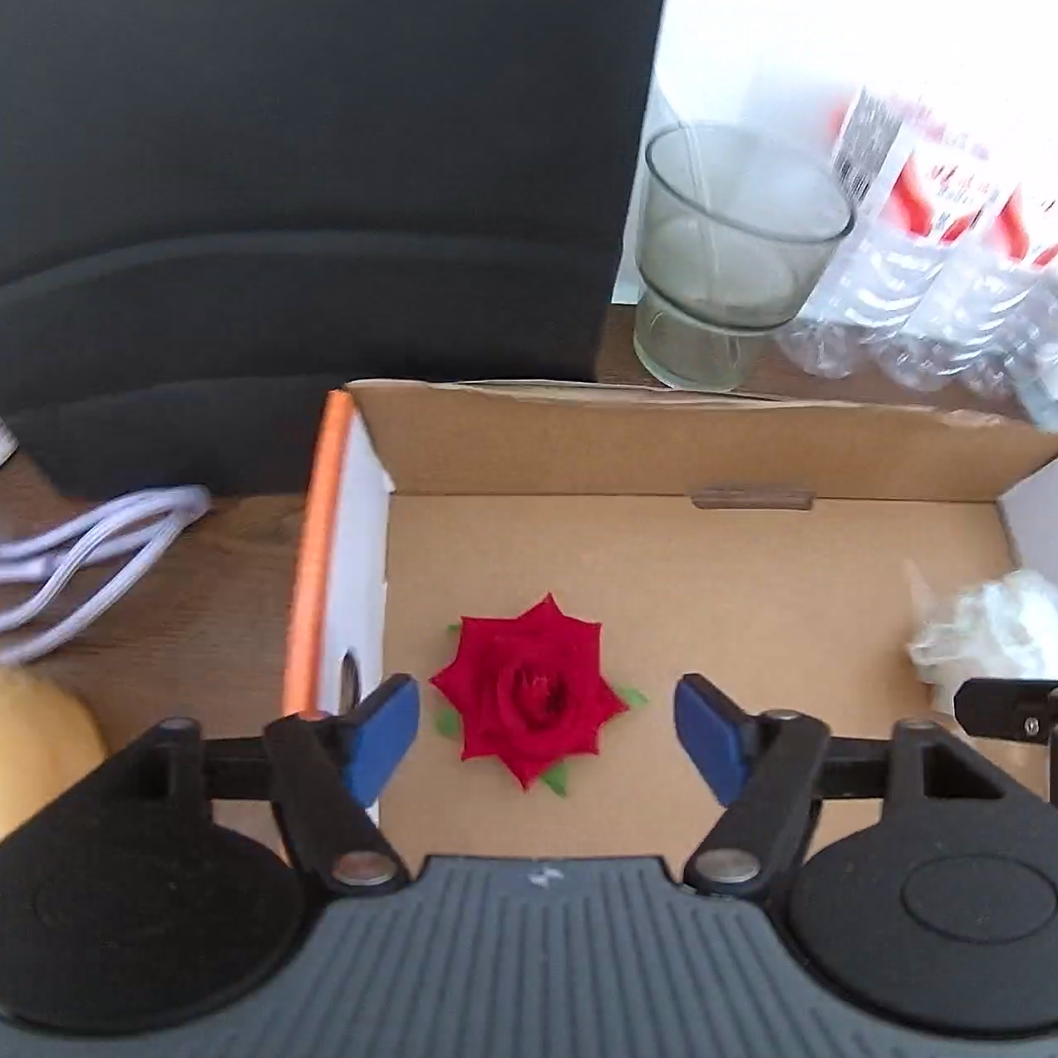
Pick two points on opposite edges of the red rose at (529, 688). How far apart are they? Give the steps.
Real span ≈ 5.3 cm
Edges: (501, 618), (560, 764)
Span in pixels = √((560 − 501)² + (764 − 618)²) = 157 px
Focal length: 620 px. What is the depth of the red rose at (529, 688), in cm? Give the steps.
Depth = focal length × real span / span in pixels = 620 × 5.3 / 157 = 20.9 cm
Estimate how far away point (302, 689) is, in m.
0.148
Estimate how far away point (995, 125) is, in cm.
15.5
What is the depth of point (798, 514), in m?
0.259
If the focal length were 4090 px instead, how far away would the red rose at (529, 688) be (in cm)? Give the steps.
Depth = focal length × real span / span in pixels = 4090 × 5.3 / 157 = 138.1 cm
